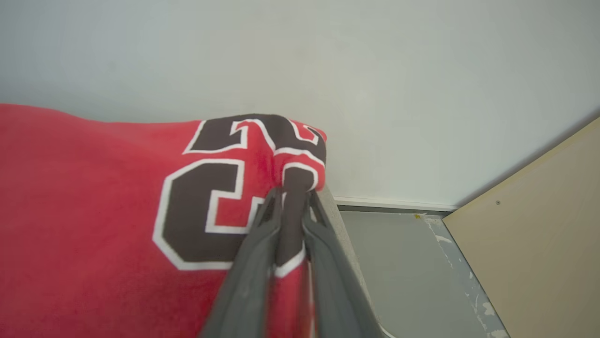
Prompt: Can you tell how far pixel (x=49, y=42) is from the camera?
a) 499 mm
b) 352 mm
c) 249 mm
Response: c

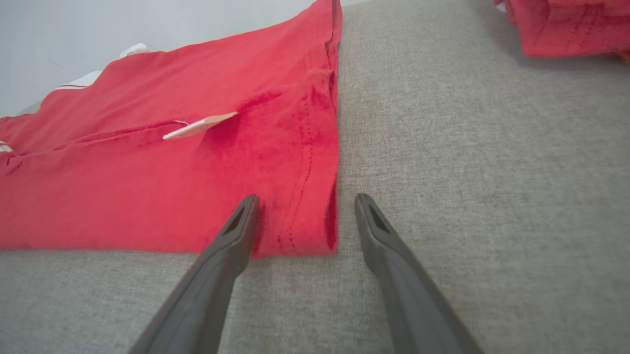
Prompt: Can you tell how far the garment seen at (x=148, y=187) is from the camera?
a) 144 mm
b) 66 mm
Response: a

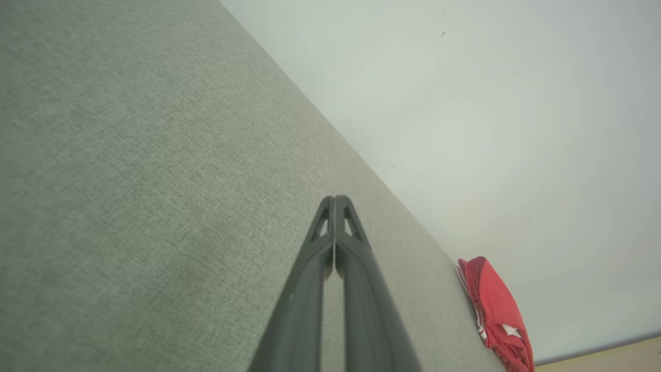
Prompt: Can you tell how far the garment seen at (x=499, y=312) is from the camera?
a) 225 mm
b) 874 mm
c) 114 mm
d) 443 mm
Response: d

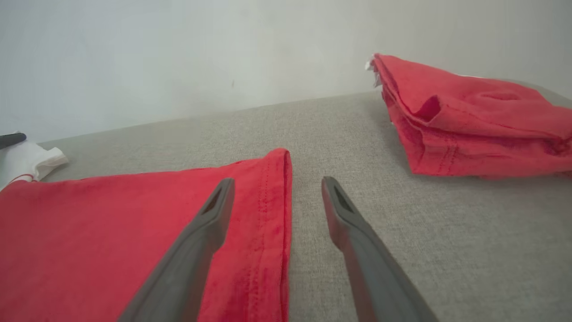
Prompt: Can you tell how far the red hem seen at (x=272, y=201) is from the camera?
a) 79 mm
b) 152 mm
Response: b

